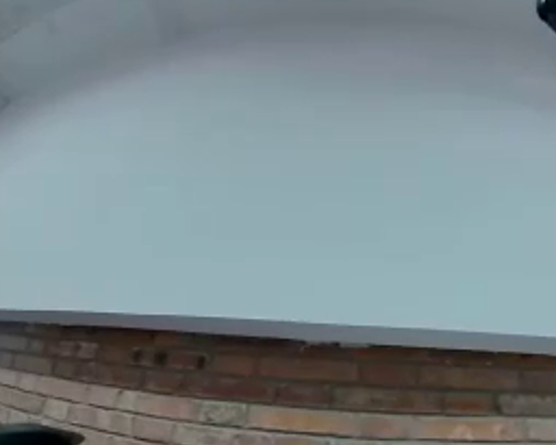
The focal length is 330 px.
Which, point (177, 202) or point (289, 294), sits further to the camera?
point (177, 202)

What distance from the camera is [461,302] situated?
546mm

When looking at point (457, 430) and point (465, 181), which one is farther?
point (465, 181)

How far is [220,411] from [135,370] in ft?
0.933

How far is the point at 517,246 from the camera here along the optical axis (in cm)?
59.8

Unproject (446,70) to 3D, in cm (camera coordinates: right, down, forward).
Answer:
(58.0, -63.1, 119.8)

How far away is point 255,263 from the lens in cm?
74.9

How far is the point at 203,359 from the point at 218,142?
65.2 cm

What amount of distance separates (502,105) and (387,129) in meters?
0.442

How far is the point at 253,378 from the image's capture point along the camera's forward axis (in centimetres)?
71.7

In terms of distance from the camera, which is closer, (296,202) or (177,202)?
(296,202)

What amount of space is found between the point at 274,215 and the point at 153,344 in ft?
1.501

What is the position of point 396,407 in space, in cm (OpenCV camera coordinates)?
(22.4, 37.3, 57.0)

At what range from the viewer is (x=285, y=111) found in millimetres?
1154

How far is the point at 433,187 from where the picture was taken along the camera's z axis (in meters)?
0.772

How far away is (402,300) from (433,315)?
67 millimetres

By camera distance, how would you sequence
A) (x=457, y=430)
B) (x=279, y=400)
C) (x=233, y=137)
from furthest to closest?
(x=233, y=137)
(x=279, y=400)
(x=457, y=430)

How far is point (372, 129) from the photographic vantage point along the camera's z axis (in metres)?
0.987

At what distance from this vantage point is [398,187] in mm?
796

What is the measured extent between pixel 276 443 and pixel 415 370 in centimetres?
34.5

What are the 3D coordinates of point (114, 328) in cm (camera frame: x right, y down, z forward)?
(-48.3, 26.6, 95.2)

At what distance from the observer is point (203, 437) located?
66.1 cm

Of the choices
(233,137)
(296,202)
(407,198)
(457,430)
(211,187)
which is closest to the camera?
(457,430)
